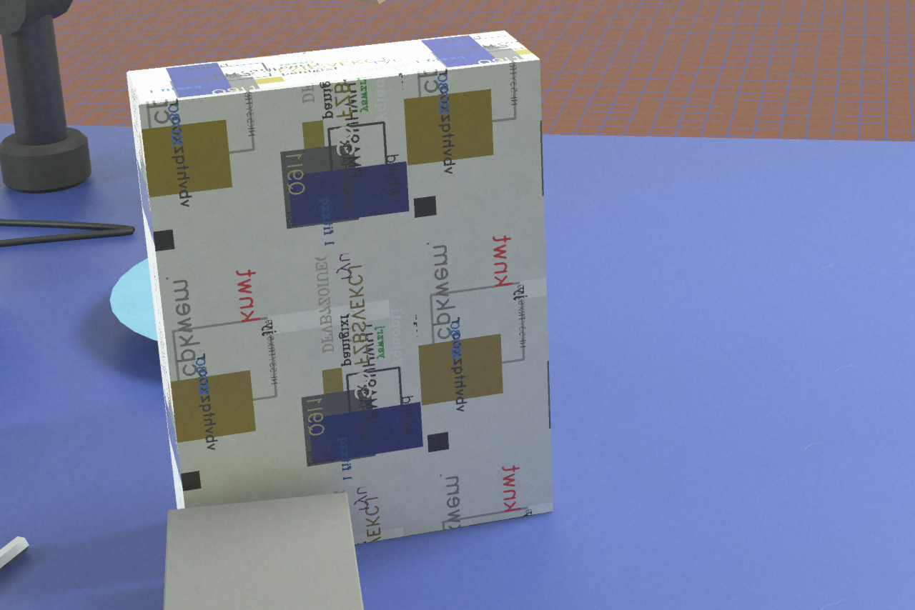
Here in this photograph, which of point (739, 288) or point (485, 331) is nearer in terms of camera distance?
point (485, 331)

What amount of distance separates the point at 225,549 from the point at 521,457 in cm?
16.1

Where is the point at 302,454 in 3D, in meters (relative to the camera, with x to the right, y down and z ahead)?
(-0.073, 0.070, 0.872)

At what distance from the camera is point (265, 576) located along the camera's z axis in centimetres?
79.6

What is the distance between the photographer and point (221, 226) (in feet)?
2.696

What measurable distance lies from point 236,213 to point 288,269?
0.119 ft

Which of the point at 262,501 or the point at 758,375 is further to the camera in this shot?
the point at 758,375

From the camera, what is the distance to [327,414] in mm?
868

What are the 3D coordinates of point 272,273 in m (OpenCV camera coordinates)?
(-0.083, -0.014, 0.836)

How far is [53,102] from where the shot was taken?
4.635 ft

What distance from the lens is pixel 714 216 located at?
1305 mm

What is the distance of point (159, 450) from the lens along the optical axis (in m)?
1.003

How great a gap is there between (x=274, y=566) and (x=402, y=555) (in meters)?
0.098

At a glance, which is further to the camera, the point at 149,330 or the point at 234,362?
the point at 149,330

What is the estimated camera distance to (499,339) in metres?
0.877

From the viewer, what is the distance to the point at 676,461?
0.963m

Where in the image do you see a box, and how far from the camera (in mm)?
(353, 278), 847 mm

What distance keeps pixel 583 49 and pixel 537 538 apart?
3832 mm
